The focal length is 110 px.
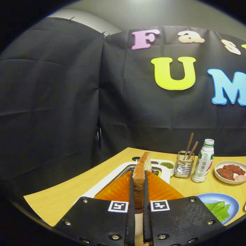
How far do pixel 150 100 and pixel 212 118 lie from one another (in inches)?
17.07

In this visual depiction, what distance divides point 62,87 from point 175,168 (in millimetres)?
810

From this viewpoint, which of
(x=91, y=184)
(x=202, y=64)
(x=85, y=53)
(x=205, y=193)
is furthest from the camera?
(x=85, y=53)

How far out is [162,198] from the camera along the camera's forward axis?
0.069 meters

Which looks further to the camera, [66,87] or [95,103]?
[95,103]

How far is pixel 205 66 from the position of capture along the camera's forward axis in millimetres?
485

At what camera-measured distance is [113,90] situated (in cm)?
80.8

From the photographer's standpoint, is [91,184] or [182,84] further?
[182,84]

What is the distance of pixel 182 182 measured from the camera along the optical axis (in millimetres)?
326

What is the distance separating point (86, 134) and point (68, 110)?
0.825 feet

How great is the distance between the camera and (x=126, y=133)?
2.652 ft

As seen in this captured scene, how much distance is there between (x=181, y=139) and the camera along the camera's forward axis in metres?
0.624

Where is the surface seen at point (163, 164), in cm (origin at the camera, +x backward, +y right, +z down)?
(-49.7, 20.2, 24.5)

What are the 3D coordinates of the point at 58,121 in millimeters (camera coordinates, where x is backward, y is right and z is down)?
(-624, -421, -13)

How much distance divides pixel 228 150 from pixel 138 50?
1.100 metres

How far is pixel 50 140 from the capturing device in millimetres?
586

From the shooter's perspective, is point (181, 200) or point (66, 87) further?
point (66, 87)

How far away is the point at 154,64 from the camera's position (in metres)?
0.655

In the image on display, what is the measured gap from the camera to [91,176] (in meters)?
0.423

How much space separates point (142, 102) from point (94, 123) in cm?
41.5

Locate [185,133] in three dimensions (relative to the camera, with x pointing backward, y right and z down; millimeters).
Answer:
(-609, 393, 73)

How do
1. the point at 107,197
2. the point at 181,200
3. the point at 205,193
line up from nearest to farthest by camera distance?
the point at 181,200 → the point at 107,197 → the point at 205,193

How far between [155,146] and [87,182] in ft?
1.704
